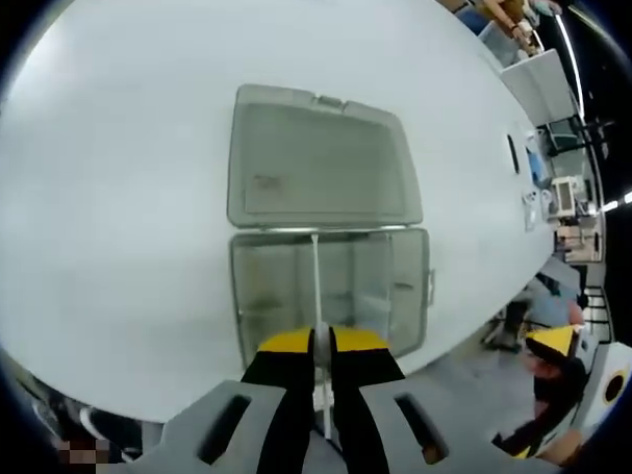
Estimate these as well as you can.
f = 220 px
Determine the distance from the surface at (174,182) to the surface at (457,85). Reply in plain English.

The surface at (457,85) lies at a distance from the surface at (174,182) of about 51.4cm.

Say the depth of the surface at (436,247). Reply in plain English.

From the viewpoint of this photo, the surface at (436,247) is 25.0cm away.

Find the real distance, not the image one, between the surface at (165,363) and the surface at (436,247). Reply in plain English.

The surface at (165,363) and the surface at (436,247) sit about 32.3cm from each other.

